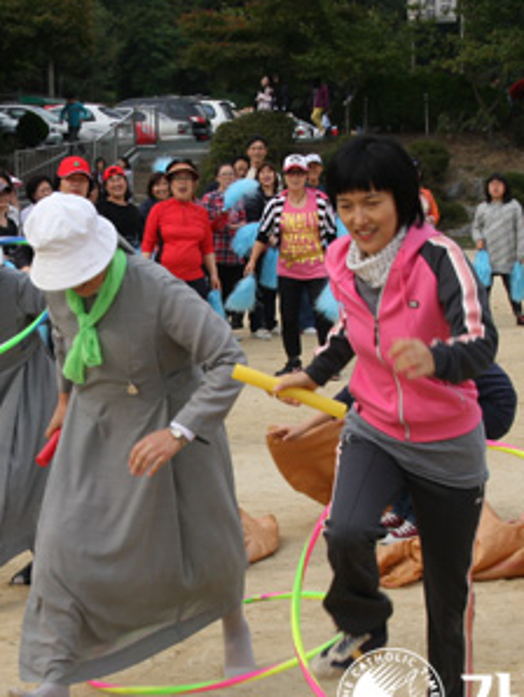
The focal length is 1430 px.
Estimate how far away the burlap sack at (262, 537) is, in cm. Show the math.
Edge pixels: (243, 509), (252, 564)
Physical size ≈ 30.2 cm
Size in pixels = √((252 − 243)² + (564 − 509)²) = 56 px
Depth = focal length × physical size / size in pixels = 1430 × 30.2 / 56 = 771.2 cm
